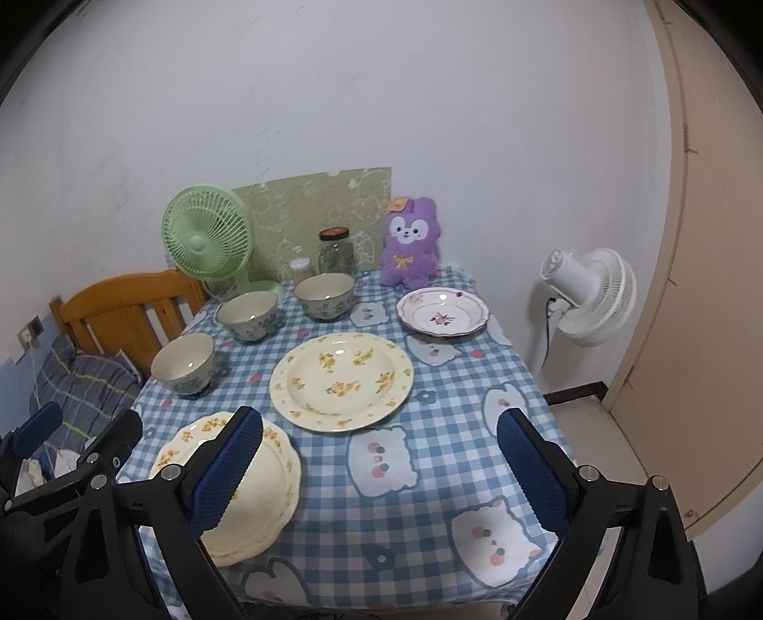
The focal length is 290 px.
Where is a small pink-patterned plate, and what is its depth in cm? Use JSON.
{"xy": [438, 311], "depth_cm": 58.8}
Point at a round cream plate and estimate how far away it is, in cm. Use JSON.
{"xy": [340, 382], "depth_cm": 43.9}
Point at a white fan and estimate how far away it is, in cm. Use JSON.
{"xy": [597, 285], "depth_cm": 61.1}
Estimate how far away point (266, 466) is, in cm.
31.0
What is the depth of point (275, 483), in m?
0.29
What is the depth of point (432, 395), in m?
0.41
